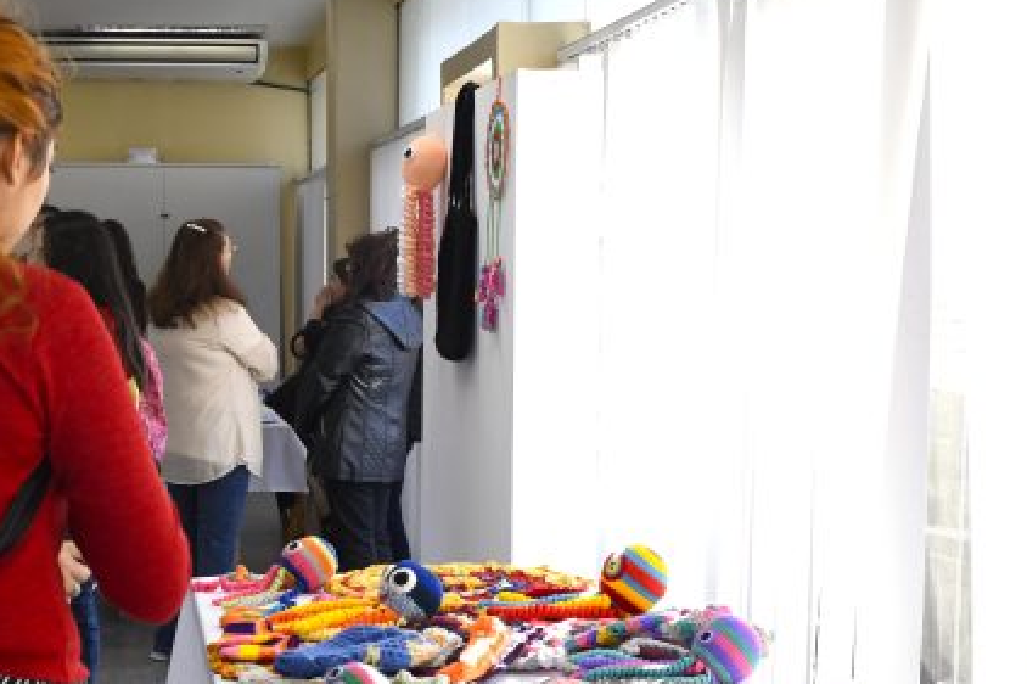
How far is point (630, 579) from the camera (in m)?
2.432
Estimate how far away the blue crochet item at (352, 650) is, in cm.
217.8
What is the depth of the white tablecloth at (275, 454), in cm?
644.9
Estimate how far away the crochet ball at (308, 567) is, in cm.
265.4
